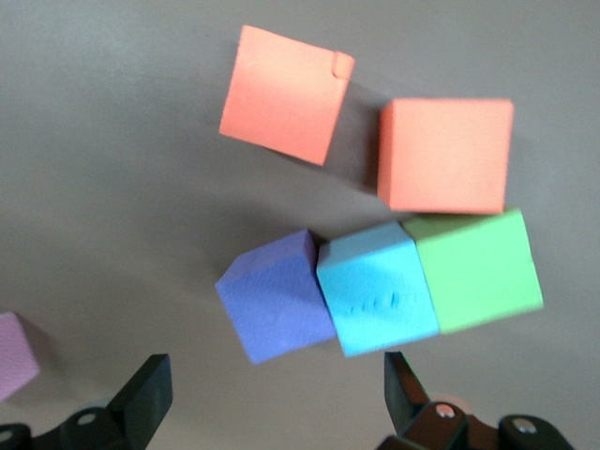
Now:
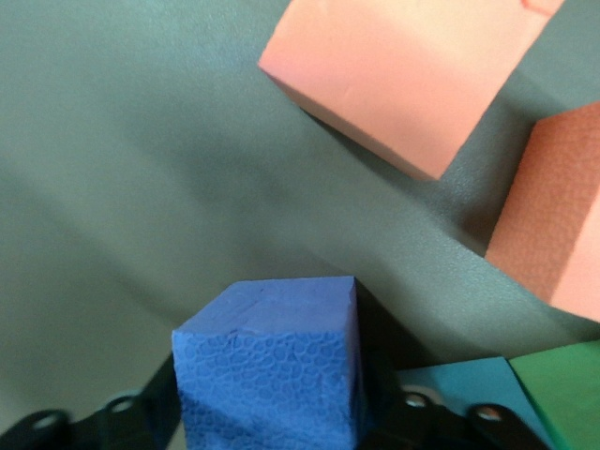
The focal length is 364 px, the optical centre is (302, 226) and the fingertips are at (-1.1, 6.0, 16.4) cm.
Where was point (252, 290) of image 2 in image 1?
[250, 254]
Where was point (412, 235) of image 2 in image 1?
[333, 195]
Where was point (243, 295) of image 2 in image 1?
[246, 258]
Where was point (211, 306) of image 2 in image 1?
[230, 268]
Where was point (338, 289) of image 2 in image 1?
[298, 237]
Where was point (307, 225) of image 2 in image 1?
[271, 207]
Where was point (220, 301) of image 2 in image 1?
[234, 265]
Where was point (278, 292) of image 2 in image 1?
[265, 250]
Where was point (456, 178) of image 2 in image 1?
[347, 154]
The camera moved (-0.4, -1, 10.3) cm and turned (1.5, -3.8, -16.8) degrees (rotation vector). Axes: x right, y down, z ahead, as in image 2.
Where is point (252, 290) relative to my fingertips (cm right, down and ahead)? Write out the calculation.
Match in image 1: (250, 254)
Lens distortion: small
Without the rotation = (250, 254) rotated by (-1.5, 3.8, 16.8) degrees = (267, 251)
Disparity in y = 251 - 290 = -39 px
Pixels from centre = 251 - 226 = 25 px
Depth = (focal length * move down - pixels from centre * move ahead) / disparity = (364 * (-1) - 25 * 10.3) / (-39) = (-364 - 257.5) / (-39) = -621.5 / (-39) = 15.9 cm
Right of the camera = (x - centre x) * depth / focal length = (252 - 302) * 15.9 / 364 = -2.2 cm
Down from the camera = (y - centre y) * depth / focal length = (290 - 226) * 15.9 / 364 = 2.8 cm
Offset = (right, down, depth) - fingertips = (-2.2, 2.8, 15.9) - (-1.1, 6.0, 16.4) = (-1.1, -3.2, -0.5) cm
Between the fingers? no
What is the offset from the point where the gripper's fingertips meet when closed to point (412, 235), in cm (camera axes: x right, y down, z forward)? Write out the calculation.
Match in image 1: (333, 195)
Lens distortion: small
Without the rotation = (333, 195) rotated by (-1.5, 3.8, 16.8) degrees = (363, 218)
Disparity in x = 363 - 412 = -49 px
Pixels from centre = 363 - 302 = 61 px
Depth = (focal length * move right - pixels from centre * move ahead) / disparity = (364 * (-0.4) - 61 * 10.3) / (-49) = (-145.6 - 628.3) / (-49) = -773.9 / (-49) = 15.8 cm
Right of the camera = (x - centre x) * depth / focal length = (412 - 302) * 15.8 / 364 = 4.8 cm
Down from the camera = (y - centre y) * depth / focal length = (235 - 226) * 15.8 / 364 = 0.4 cm
Offset = (right, down, depth) - fingertips = (4.8, 0.4, 15.8) - (-1.1, 6.0, 16.4) = (5.9, -5.6, -0.6) cm
Between the fingers? no
